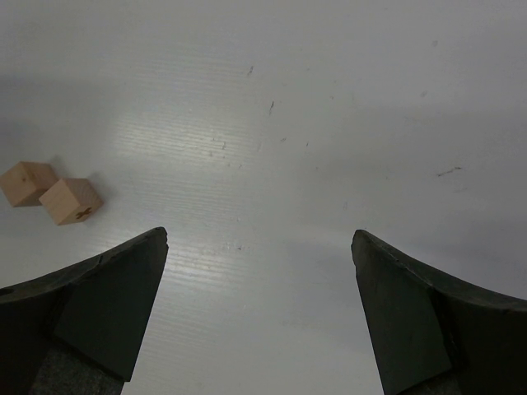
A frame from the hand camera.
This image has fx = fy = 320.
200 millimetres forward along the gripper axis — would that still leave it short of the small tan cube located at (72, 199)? no
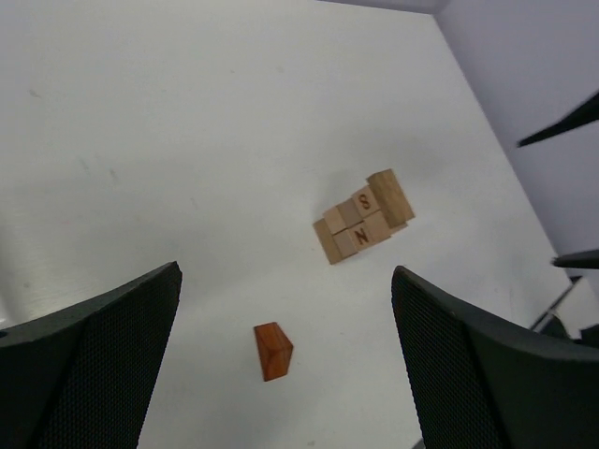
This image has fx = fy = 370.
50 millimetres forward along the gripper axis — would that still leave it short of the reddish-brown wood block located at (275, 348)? yes
